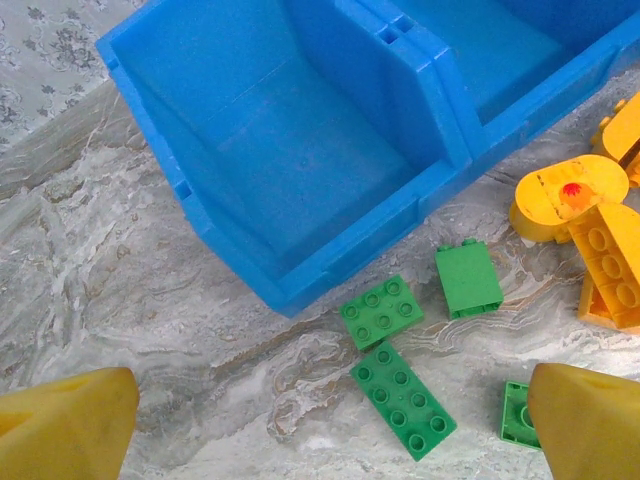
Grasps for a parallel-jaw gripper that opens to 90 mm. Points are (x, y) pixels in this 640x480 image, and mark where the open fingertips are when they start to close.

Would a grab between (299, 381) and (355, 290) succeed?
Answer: No

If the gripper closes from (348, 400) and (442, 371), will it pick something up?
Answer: Yes

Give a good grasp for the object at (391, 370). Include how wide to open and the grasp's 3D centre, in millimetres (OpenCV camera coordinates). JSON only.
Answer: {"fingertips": [[340, 379], [429, 356]], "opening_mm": 61, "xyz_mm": [39, 83, 256]}

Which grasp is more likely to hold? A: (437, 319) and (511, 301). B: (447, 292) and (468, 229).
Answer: A

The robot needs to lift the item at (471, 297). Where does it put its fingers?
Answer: [[424, 290], [507, 272]]

